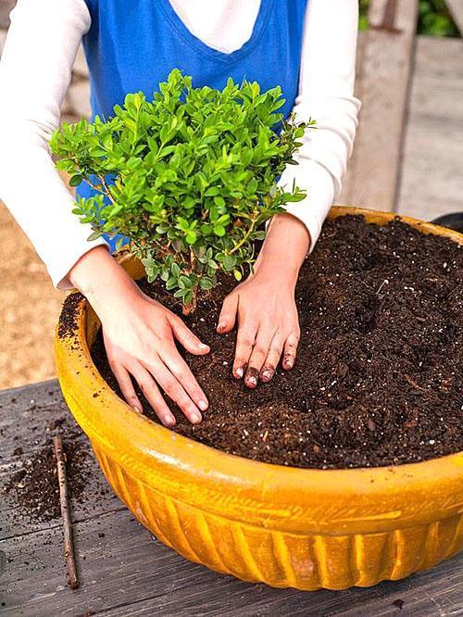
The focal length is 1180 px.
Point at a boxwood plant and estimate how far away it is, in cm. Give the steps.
Position in the image: (184, 177)
Endpoints: (71, 184), (292, 162)
Span in the image = √((292 − 71)² + (184 − 162)²) = 222 px
Actual span ≈ 21.2 cm
Depth = focal length × actual span ÷ span in the image = 1180 × 21.2 ÷ 222 = 112.7 cm
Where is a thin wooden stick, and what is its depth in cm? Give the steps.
Position in the image: (66, 514)
Endpoints: (58, 434), (73, 588)
Span in the image = √((73 − 58)² + (588 − 434)²) = 155 px
Actual span ≈ 15.6 cm
Depth = focal length × actual span ÷ span in the image = 1180 × 15.6 ÷ 155 = 118.8 cm
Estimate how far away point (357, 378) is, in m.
1.172
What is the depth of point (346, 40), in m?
1.430
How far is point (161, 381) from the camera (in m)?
1.150
